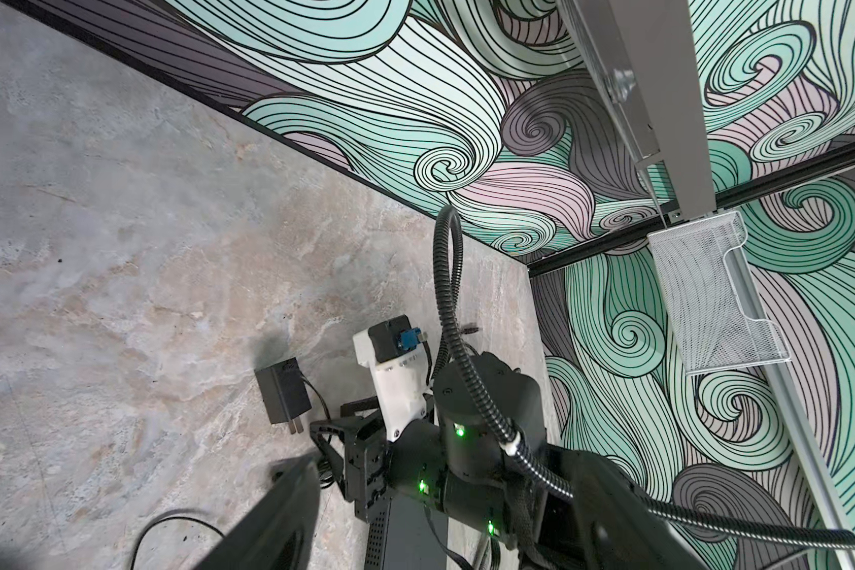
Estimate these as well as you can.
Sideways move to line up with the power adapter, please. left 14.8 centimetres
How far forward until the jaws are level with the power adapter? 17.8 centimetres
